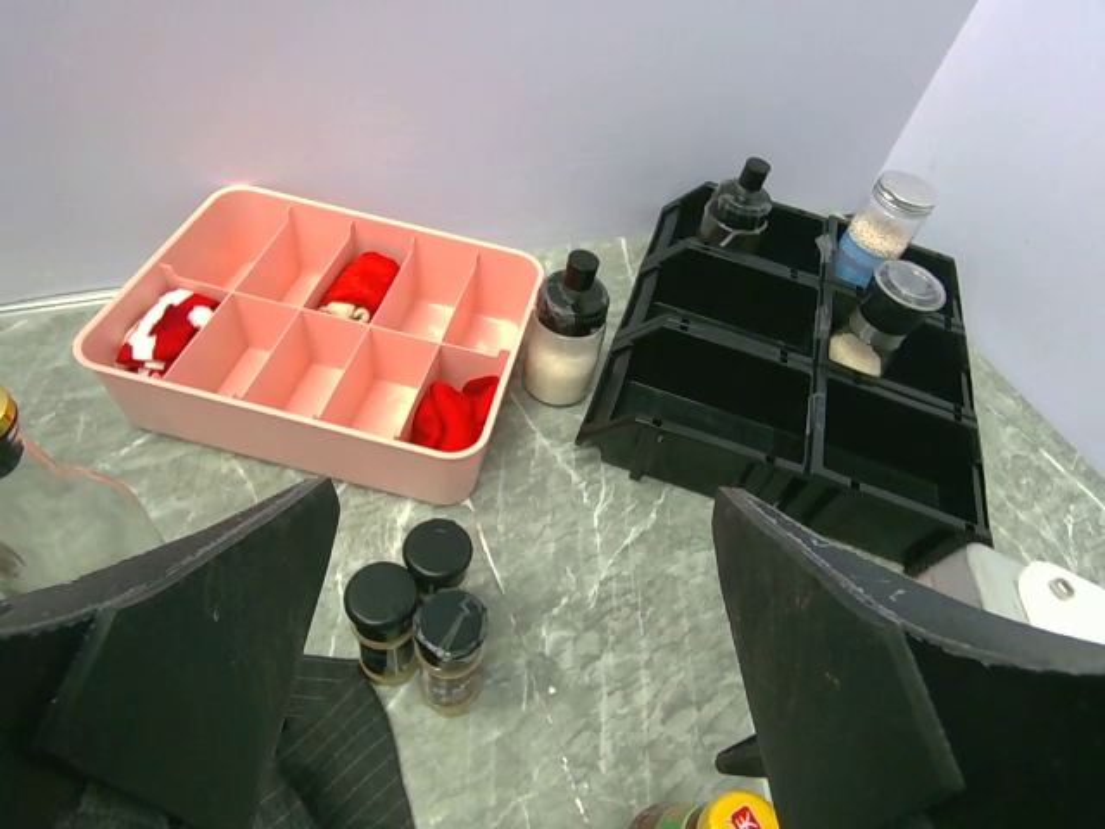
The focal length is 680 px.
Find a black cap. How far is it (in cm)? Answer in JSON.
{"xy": [439, 544], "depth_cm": 39.7}
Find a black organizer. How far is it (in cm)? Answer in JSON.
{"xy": [722, 392], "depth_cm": 61.9}
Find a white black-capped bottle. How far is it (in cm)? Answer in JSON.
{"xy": [574, 301], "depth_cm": 53.2}
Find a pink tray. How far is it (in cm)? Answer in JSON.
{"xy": [289, 384], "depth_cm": 56.1}
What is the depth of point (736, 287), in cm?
67.4
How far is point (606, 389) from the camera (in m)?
0.58
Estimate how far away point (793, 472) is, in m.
0.50
